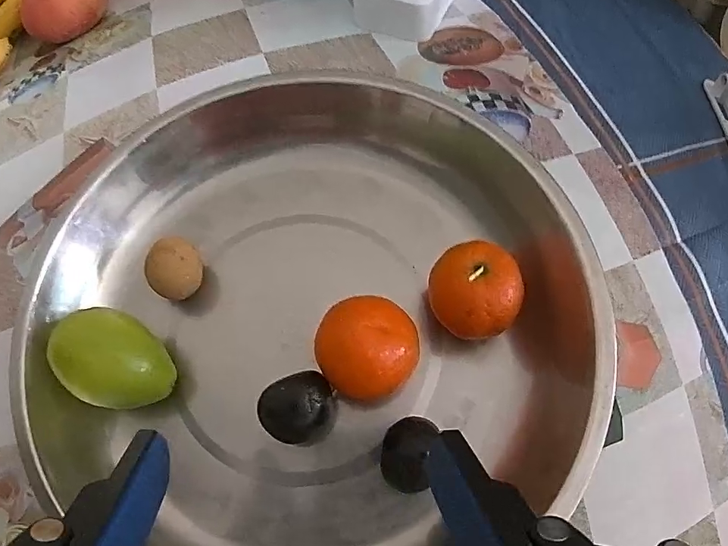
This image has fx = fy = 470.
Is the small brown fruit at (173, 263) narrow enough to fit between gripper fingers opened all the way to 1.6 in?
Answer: Yes.
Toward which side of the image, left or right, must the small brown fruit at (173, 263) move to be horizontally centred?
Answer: Right.
